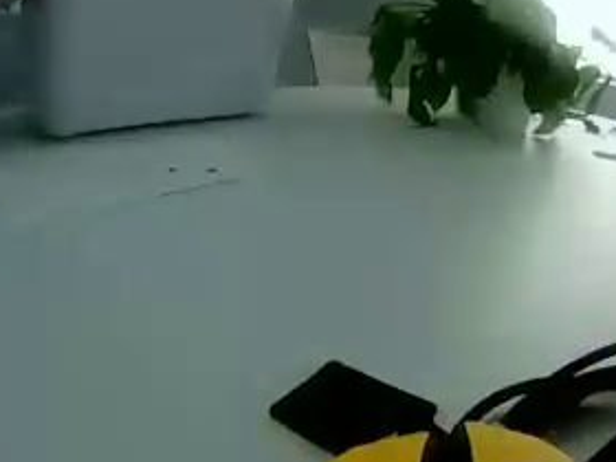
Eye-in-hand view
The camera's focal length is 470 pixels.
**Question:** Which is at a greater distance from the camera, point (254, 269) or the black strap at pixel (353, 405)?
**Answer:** Point (254, 269) is farther.

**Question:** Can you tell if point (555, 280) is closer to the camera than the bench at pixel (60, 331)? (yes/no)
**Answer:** No.

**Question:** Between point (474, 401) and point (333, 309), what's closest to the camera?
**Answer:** Point (474, 401), I think.

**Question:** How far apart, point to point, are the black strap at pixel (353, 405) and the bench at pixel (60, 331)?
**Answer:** Close to 12.5 cm.

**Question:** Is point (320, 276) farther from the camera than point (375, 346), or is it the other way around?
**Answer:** Looks like point (320, 276).

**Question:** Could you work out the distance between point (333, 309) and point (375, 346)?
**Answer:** Straight line: 3.2 cm.

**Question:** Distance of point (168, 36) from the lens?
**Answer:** Close to 51.2 cm.

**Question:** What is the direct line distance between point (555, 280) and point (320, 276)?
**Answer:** The distance is about 13.0 cm.

